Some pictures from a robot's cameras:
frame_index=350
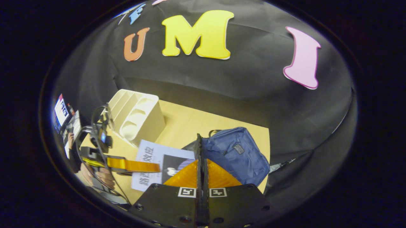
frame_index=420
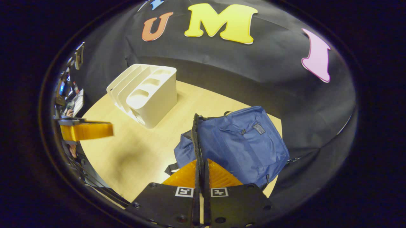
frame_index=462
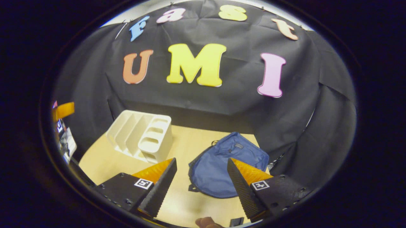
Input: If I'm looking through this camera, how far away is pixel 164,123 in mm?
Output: Approximately 505 mm.
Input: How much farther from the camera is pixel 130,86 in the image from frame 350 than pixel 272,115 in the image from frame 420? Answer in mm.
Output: 205 mm.
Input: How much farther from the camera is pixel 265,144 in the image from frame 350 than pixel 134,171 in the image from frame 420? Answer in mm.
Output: 192 mm.
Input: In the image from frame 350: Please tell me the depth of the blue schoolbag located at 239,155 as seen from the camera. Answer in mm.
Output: Approximately 360 mm.
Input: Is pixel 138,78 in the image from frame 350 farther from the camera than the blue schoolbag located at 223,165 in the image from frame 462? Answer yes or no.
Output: Yes.
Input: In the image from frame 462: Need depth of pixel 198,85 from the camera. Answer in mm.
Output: Approximately 616 mm.
